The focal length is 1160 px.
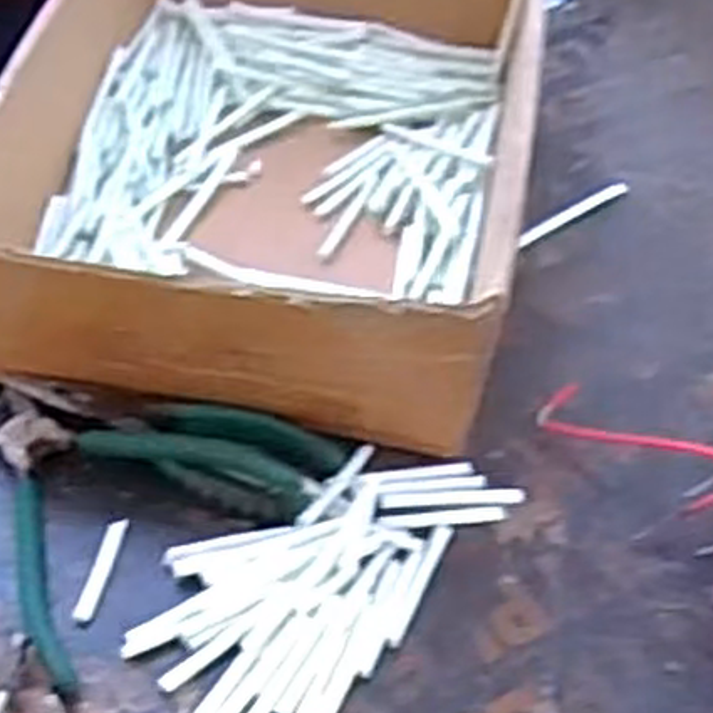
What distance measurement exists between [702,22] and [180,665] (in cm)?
59.2

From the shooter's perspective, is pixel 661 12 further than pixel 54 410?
Yes

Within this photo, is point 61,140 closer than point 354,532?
No

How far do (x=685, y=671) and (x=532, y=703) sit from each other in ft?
0.21

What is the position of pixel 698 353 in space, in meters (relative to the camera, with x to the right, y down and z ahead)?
(0.169, 0.001, 0.597)

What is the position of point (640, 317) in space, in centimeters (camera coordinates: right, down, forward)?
(14.2, -1.7, 61.0)

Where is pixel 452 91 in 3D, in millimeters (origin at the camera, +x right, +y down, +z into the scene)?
(53, -149, 704)

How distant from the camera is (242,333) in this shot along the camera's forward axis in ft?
1.59

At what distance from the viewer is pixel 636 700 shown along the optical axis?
1.457 ft

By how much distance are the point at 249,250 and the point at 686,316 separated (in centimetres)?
22.6

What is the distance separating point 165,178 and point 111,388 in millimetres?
159

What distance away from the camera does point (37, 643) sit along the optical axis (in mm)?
433

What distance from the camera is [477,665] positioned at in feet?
1.47

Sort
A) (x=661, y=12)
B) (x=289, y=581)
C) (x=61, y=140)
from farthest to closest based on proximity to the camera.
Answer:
(x=661, y=12) > (x=61, y=140) > (x=289, y=581)

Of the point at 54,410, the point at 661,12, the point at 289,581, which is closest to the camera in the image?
the point at 289,581

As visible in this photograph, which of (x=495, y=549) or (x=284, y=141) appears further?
(x=284, y=141)

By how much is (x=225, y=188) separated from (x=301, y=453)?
197 mm

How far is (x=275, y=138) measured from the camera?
0.68 m

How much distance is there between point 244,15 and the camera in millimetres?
726

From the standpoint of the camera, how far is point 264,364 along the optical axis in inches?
19.45

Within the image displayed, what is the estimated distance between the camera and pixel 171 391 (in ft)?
1.69

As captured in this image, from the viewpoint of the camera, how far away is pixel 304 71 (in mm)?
707

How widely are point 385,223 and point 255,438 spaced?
0.574 ft
